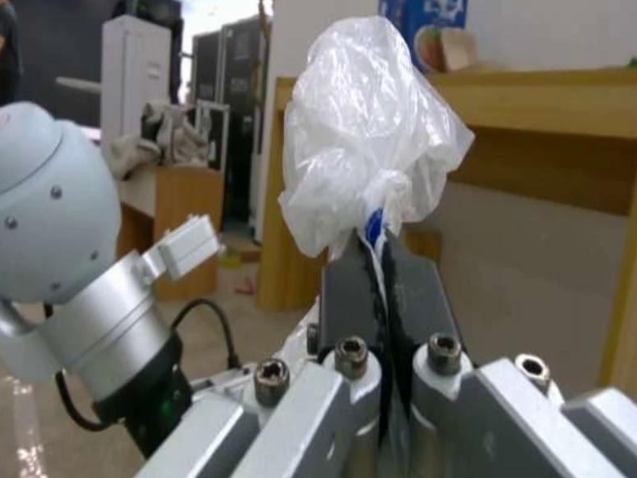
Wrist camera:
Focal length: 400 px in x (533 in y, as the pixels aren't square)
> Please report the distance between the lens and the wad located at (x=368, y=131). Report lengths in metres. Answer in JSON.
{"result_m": 0.15}
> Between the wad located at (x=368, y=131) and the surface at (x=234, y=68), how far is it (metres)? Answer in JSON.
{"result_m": 3.73}
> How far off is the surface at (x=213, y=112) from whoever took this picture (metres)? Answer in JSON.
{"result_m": 3.11}
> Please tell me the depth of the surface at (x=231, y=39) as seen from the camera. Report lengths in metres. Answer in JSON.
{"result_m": 3.68}
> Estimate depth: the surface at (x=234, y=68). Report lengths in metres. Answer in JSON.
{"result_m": 3.63}
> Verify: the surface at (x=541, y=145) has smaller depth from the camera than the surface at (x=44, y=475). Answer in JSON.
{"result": false}
